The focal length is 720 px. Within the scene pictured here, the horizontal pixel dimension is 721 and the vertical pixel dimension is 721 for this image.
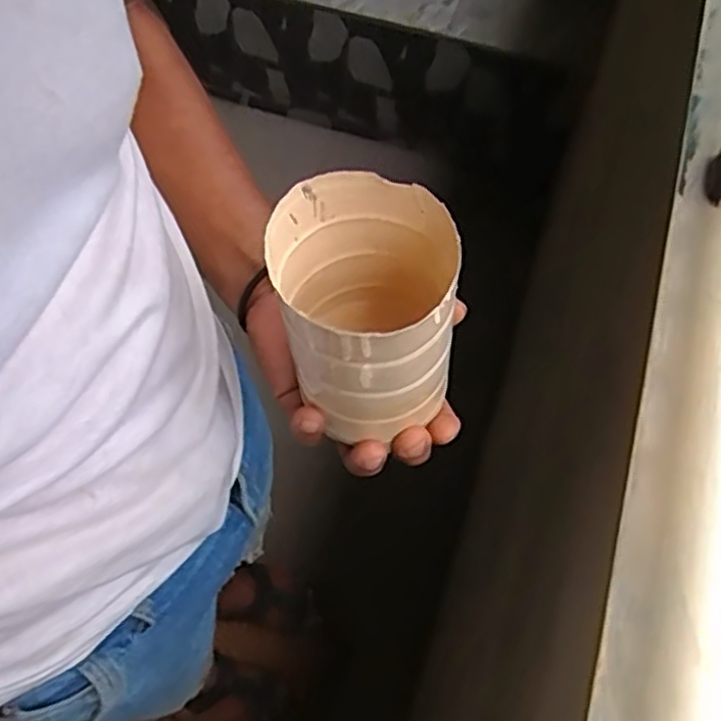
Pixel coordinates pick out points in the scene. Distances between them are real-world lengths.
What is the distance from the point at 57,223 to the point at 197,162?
19.1 centimetres

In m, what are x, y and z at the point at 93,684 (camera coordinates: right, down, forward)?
(-0.169, 0.205, 0.454)

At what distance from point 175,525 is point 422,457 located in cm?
13.9

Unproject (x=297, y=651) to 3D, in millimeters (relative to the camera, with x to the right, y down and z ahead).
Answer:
(-111, 512, 1265)

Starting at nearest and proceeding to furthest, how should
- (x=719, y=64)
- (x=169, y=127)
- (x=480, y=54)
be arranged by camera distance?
1. (x=169, y=127)
2. (x=719, y=64)
3. (x=480, y=54)

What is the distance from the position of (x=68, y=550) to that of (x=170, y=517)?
0.053 meters

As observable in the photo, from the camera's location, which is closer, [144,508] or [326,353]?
[326,353]

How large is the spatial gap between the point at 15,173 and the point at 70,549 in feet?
0.616

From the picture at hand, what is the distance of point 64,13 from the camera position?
0.835 feet

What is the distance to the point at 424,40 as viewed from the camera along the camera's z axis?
2.027 m

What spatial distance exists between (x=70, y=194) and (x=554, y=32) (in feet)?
6.642

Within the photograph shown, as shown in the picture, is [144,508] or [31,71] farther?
[144,508]

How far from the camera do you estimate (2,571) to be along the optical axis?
33.5 cm

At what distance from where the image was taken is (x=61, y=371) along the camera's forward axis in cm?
29.9

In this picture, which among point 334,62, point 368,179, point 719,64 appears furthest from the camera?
point 334,62

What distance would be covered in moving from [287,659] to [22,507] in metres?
1.034

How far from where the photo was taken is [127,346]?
0.335 m

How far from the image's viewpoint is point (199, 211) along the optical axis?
17.58 inches

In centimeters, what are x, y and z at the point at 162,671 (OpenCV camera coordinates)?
(-14.3, 22.5, 52.0)

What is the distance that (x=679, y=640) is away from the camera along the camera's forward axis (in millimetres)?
438

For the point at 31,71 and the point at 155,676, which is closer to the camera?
the point at 31,71

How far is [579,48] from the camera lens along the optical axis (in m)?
1.950

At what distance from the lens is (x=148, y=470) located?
0.373m
